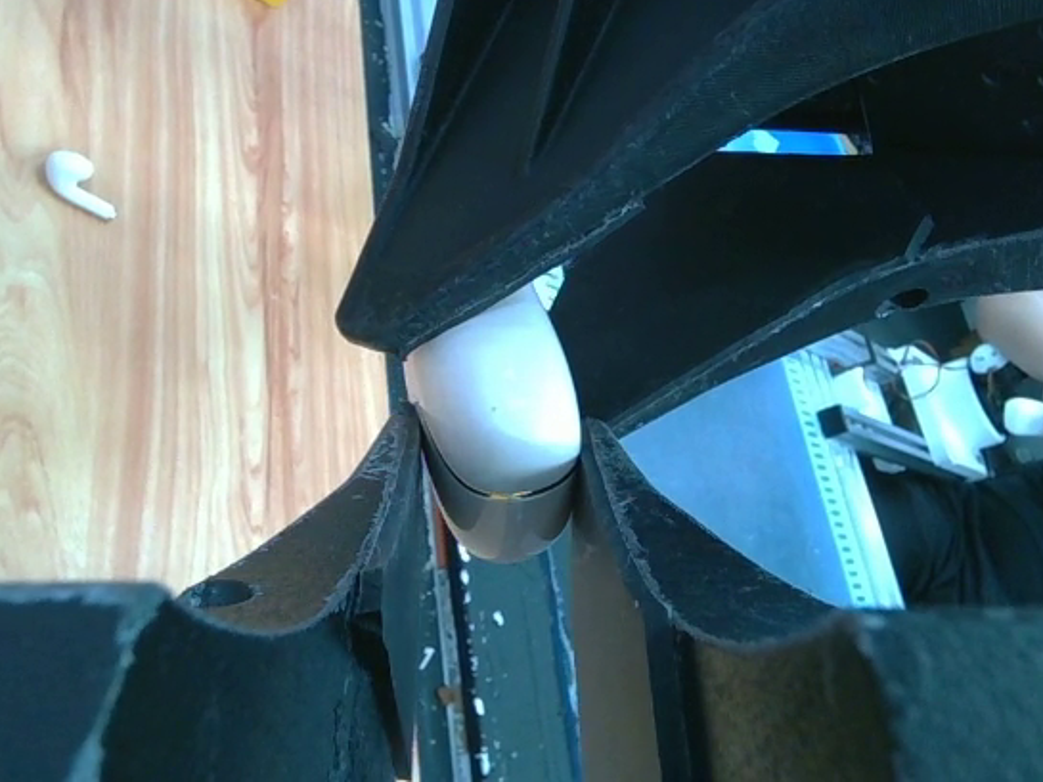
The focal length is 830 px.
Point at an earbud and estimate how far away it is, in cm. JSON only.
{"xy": [66, 169], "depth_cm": 32.2}
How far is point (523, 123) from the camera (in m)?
0.12
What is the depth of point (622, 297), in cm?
16.3
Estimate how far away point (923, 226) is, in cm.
14.3
